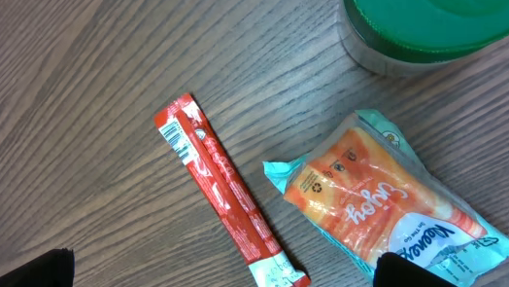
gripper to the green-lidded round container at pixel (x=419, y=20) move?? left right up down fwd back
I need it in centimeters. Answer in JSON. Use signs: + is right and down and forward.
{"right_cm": 6.5, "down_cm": -6.7, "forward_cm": 4.3}

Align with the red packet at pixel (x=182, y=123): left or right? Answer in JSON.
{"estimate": "left"}

